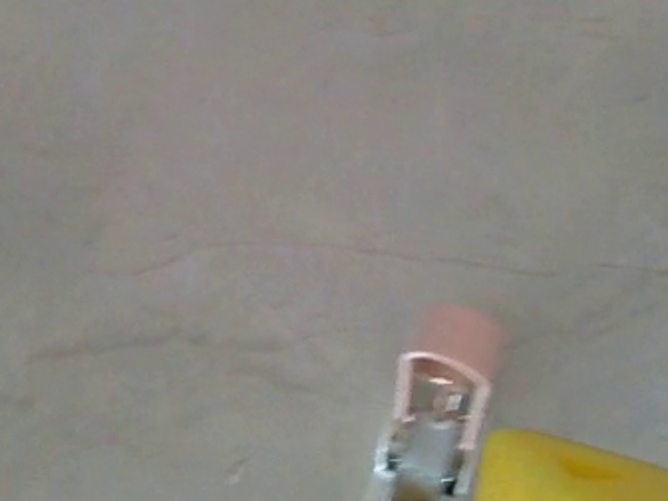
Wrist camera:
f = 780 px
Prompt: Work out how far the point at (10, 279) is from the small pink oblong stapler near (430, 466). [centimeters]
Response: around 17.8 centimetres

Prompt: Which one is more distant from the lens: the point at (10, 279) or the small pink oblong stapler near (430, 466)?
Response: the point at (10, 279)

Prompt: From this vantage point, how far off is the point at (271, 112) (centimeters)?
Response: around 29.4 centimetres

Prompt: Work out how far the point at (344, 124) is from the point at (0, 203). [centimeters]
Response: around 14.9 centimetres

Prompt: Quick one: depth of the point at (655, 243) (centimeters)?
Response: around 26.4 centimetres

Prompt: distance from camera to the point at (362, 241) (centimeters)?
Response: around 28.2 centimetres

